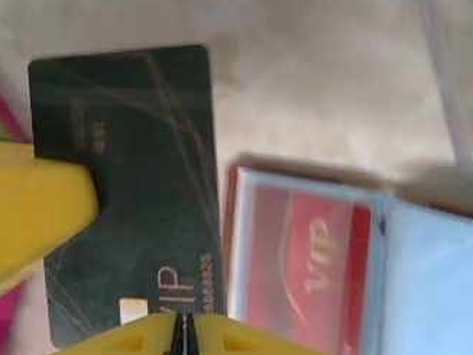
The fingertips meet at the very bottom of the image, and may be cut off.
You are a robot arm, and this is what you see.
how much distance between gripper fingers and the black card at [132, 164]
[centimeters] 6.8 centimeters
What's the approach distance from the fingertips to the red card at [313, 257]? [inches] 4.3 inches
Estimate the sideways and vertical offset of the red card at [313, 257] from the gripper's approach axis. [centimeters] Right: 5.1 centimeters, down: 7.1 centimeters
